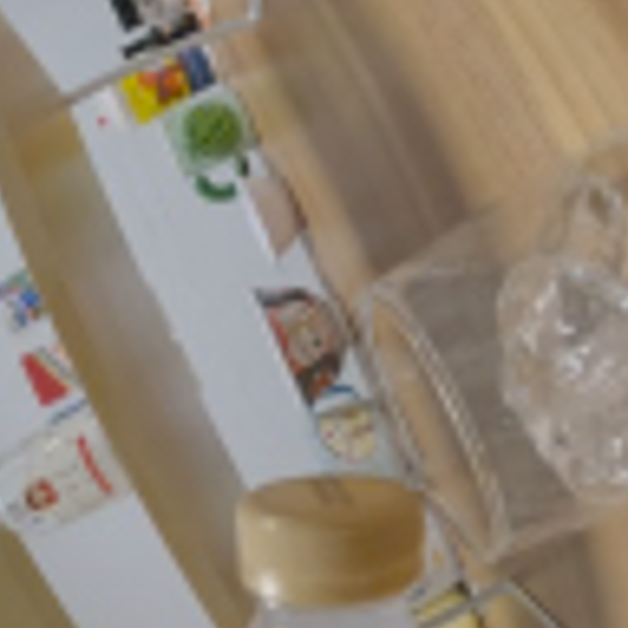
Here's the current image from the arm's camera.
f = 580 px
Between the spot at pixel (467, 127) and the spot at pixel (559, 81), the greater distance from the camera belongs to the spot at pixel (467, 127).
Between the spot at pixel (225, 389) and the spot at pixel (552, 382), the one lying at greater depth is the spot at pixel (225, 389).
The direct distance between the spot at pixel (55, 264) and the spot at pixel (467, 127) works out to 15 cm.
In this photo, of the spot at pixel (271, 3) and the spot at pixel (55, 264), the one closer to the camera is the spot at pixel (55, 264).
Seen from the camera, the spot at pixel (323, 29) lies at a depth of 28 cm.
